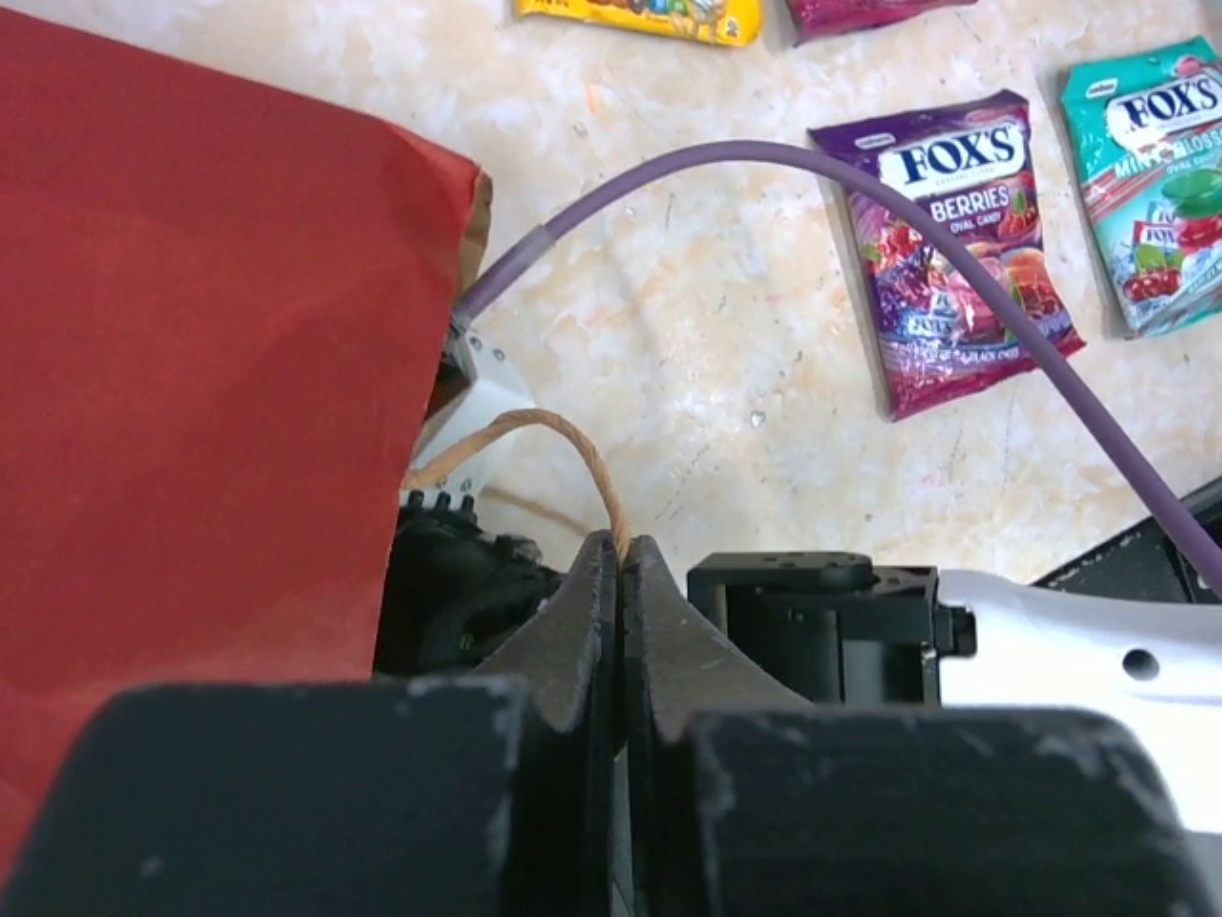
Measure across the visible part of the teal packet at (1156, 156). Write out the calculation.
True size ≈ 17.0 cm
Edge pixels: (1135, 55), (1191, 322)
Apparent size = √((1191 − 1135)² + (322 − 55)²) = 273 px
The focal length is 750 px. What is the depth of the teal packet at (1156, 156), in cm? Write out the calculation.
Distance from the camera = focal length × true size ÷ apparent size = 750 × 17.0 ÷ 273 = 46.7 cm
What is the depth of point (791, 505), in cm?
41.7
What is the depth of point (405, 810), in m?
0.032
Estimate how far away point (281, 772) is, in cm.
3.3
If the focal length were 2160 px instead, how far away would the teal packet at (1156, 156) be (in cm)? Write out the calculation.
Distance from the camera = focal length × true size ÷ apparent size = 2160 × 17.0 ÷ 273 = 134.5 cm
